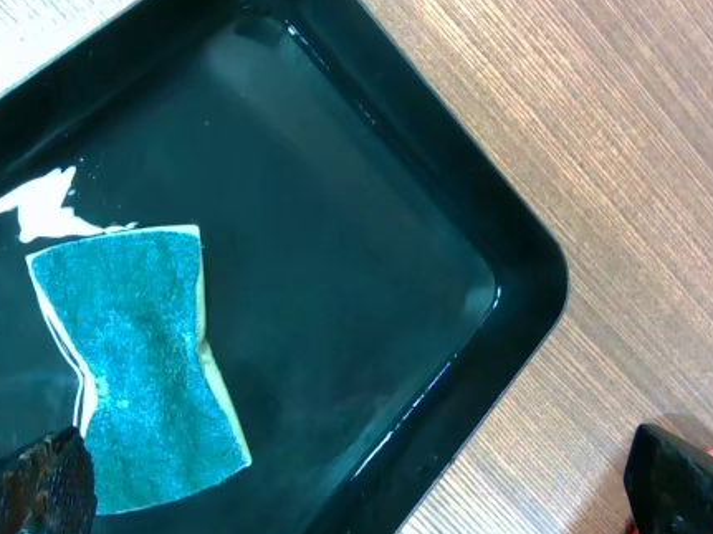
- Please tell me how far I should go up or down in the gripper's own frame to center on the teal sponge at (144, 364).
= Down: 0.031 m
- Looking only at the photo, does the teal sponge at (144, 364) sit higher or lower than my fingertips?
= Higher
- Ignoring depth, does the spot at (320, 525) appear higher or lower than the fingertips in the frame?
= Lower
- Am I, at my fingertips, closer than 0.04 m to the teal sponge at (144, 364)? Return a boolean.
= False
